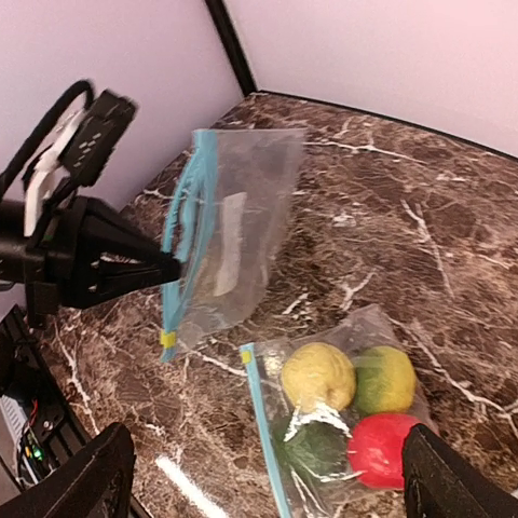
the bag at [338, 398] horizontal side vs hand - Right.
the bag at [338, 398] forward offset from fingertips along the tool axis - 0.17 m.
